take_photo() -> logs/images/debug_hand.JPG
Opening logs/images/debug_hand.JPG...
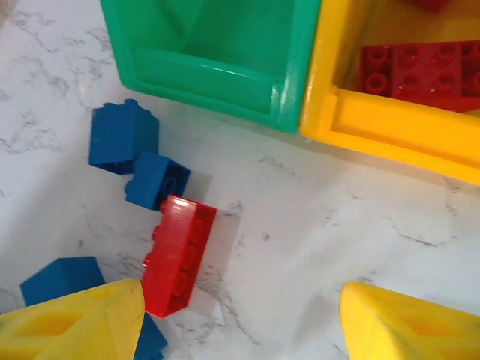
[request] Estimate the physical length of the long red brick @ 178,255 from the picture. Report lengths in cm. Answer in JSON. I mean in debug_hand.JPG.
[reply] {"estimate_cm": 6.3}
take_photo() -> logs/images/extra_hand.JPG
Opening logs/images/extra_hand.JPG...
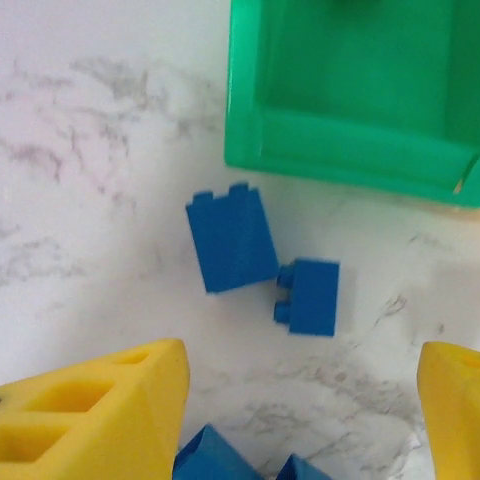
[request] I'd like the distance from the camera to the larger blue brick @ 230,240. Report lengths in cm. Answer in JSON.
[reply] {"estimate_cm": 16.3}
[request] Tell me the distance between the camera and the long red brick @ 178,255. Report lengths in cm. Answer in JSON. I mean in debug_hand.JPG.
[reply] {"estimate_cm": 15.7}
